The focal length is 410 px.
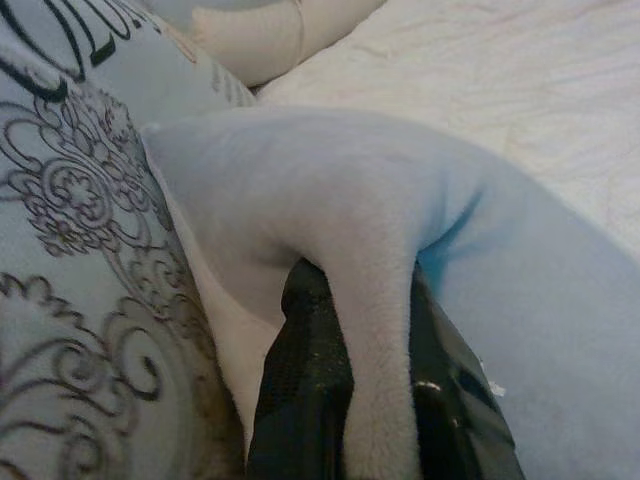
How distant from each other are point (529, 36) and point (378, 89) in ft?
0.727

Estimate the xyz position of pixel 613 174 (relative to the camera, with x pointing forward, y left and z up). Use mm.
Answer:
(345, -247, 55)

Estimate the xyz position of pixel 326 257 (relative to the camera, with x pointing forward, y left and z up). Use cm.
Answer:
(7.2, -0.1, -0.3)

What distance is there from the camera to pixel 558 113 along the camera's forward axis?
0.429 metres

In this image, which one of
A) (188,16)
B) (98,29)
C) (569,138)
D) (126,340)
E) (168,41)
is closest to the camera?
(126,340)

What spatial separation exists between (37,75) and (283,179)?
144mm

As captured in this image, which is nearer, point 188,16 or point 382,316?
point 382,316

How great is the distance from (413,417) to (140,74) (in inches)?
11.46

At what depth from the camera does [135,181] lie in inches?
7.89

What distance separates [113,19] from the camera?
0.883 feet

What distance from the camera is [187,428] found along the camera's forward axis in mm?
139

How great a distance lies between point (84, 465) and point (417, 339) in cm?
9.0

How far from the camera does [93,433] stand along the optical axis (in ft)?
0.346

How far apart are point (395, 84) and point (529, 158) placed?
0.302 m

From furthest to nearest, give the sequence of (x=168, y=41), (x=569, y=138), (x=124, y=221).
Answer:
(x=569, y=138)
(x=168, y=41)
(x=124, y=221)

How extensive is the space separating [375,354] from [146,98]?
0.271 meters

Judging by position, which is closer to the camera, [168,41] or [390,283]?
[390,283]

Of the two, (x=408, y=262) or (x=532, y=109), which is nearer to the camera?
(x=408, y=262)

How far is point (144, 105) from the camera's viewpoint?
10.52 inches

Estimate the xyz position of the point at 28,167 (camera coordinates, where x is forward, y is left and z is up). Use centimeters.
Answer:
(13.8, 10.0, 2.4)

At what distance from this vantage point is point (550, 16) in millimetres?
561

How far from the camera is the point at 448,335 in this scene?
0.205ft

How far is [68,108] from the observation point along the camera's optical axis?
0.187m
